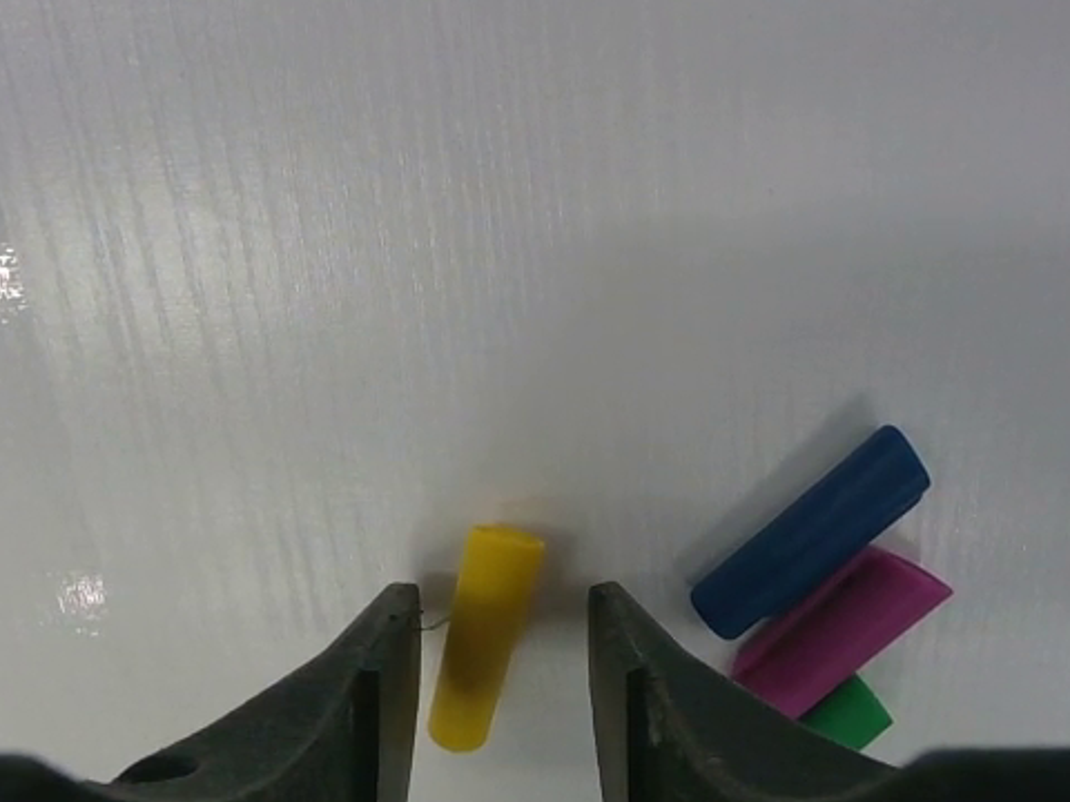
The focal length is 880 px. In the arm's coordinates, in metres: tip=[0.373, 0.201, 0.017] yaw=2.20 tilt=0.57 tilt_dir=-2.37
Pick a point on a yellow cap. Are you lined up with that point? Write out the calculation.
Yellow cap: pixel (502, 562)
Going straight down, the gripper lands at: (502, 601)
Gap right in the image ≈ 0.001 m
Gap up in the image ≈ 0.010 m
Image right, in the arm's axes = (cos(yaw), sin(yaw)) = (cos(2.20), sin(2.20)) = (-0.589, 0.808)
Image up, in the arm's axes = (-sin(yaw), cos(yaw)) = (-0.808, -0.589)
Move = gap right × image right + gap up × image up = 0.001 × (-0.589, 0.808) + 0.010 × (-0.808, -0.589) = (-0.009, -0.005) m
Target = tip + move = (0.373, 0.201) + (-0.009, -0.005) = (0.364, 0.196) m
Distance to move = √((-0.009)² + (-0.005)²) = 0.010 m
Lined up (within 0.02 m)? 0.010 < 0.02, so yes
